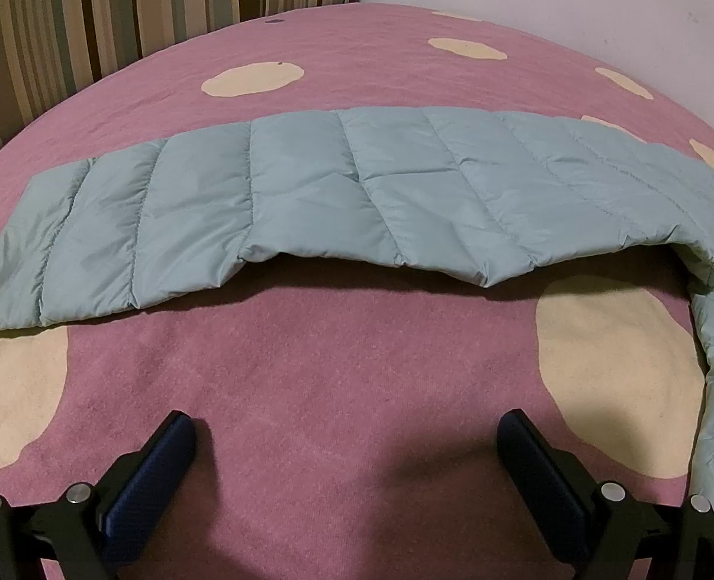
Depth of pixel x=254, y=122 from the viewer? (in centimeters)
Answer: 21.2
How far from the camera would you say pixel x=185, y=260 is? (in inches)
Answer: 5.5
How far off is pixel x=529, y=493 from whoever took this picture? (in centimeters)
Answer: 8.3
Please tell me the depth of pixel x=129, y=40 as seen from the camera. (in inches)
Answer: 18.4
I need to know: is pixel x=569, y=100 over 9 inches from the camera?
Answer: yep
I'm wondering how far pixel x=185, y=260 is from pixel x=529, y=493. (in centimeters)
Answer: 15.0
